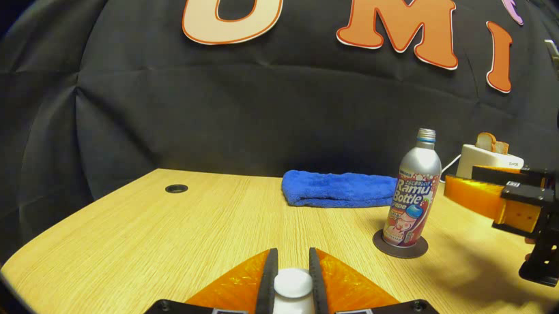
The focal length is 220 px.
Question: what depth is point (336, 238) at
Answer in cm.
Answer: Estimated at 32.0 centimetres.

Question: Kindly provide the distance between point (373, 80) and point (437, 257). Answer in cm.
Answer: About 45.5 centimetres apart.

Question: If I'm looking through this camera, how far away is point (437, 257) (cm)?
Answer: That's 23.0 centimetres.

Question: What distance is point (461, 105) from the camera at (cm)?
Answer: 44.2 centimetres.

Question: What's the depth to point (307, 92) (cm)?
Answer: Roughly 50.7 centimetres from the viewpoint.

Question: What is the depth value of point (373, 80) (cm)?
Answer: Roughly 47.3 centimetres from the viewpoint.

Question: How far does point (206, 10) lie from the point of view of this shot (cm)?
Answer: Depth: 44.6 centimetres.

